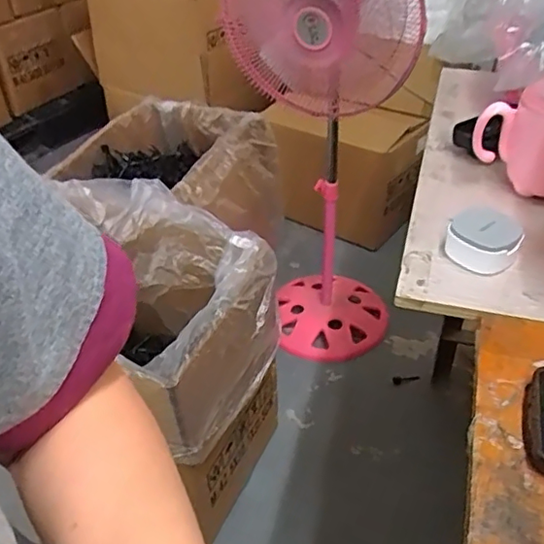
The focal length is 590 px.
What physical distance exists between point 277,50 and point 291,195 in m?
0.690

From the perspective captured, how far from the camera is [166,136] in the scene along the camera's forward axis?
144.3 cm

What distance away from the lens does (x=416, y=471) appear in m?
1.097

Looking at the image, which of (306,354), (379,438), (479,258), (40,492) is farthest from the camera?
(306,354)

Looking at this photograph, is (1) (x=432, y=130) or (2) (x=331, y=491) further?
(2) (x=331, y=491)

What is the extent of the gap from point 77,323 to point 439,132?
0.525 meters

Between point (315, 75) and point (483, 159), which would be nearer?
point (483, 159)

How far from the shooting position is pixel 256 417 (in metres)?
1.070

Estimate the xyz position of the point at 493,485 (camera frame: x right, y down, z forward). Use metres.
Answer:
(0.126, 0.121, 0.320)

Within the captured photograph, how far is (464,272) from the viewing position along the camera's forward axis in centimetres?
46.7

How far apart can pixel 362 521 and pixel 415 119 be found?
3.455 feet

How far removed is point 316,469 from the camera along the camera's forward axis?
1156 millimetres

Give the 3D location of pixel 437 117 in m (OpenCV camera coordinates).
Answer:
(0.193, -0.178, 0.694)

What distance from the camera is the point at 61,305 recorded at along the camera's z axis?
240mm

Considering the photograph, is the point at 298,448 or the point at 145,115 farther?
the point at 145,115

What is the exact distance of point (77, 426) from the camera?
0.262 meters

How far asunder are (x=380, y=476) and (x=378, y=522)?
0.296 feet

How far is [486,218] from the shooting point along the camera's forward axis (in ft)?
1.602

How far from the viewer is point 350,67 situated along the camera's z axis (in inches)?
43.80

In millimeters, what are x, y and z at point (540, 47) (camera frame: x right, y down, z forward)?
(237, -197, 529)

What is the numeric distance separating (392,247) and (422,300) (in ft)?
4.120

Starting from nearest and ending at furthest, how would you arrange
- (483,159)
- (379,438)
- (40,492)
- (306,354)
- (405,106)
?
(40,492)
(483,159)
(379,438)
(306,354)
(405,106)

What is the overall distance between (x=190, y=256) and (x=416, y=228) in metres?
0.516
